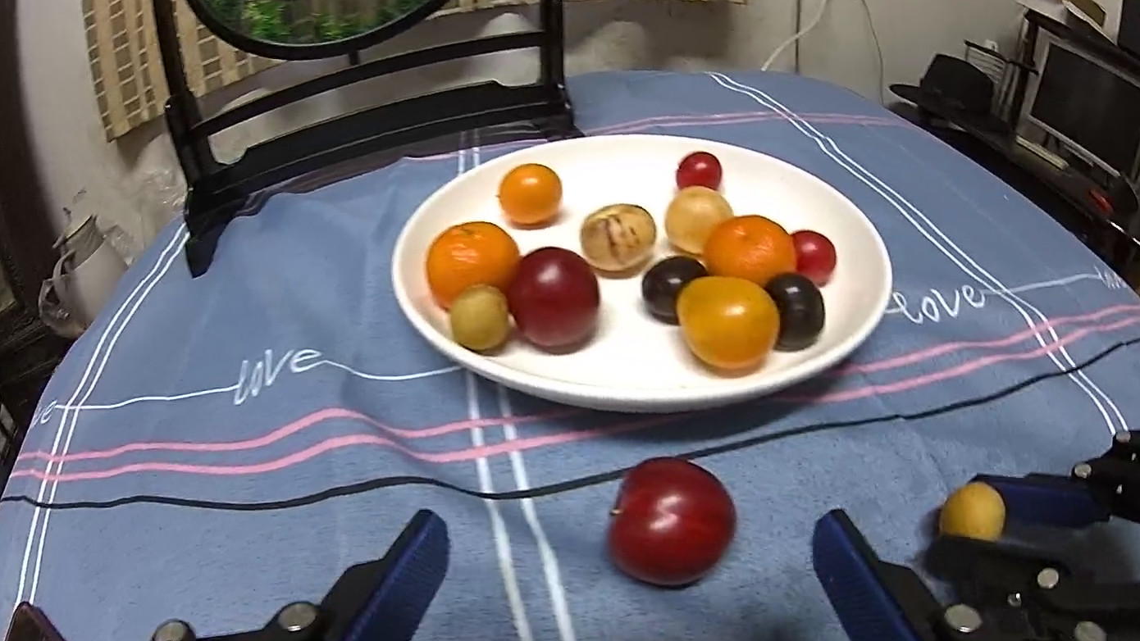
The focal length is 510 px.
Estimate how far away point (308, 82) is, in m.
0.299
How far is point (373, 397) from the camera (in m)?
0.199
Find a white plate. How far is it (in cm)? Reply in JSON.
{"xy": [636, 363], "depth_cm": 21.1}
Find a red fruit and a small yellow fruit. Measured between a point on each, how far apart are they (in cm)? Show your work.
Red fruit: at (672, 519), depth ≈ 13.5 cm
Small yellow fruit: at (973, 511), depth ≈ 13.7 cm
Gap in the image plane ≈ 10.5 cm
Depth gap = 13.7 − 13.5 = 0.2 cm
Straight-line distance = √(gap in the image plane² + depth gap²) = √(10.5² + 0.2²) = 10.5 cm
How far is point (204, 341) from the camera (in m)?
0.227
